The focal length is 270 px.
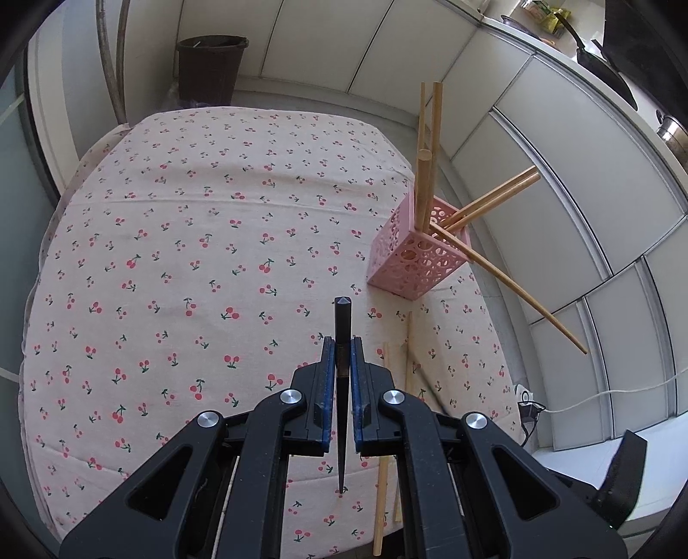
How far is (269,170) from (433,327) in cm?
29.3

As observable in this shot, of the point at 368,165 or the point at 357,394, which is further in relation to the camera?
the point at 368,165

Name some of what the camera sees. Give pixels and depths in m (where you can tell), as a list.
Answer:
- dark bin (210, 68)
- pink perforated holder (415, 257): 0.250 m
- table (181, 241): 0.244 m

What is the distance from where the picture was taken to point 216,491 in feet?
0.154

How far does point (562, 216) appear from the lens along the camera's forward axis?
0.547 meters

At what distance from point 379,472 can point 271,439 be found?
208mm

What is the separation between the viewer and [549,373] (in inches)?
22.44

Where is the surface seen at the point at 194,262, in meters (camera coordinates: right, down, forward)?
(-0.153, -0.018, 0.240)

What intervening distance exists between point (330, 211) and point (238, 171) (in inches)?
5.37

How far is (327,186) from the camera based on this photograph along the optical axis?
13.89 inches

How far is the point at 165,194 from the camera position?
26.2cm

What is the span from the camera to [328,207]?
340mm

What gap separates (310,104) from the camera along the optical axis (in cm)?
98.7

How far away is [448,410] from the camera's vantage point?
0.261 meters

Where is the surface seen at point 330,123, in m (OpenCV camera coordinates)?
(-0.027, -0.303, 0.445)

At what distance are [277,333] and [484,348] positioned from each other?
0.271 metres

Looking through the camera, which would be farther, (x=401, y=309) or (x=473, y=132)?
(x=473, y=132)

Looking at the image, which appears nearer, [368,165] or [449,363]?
[449,363]
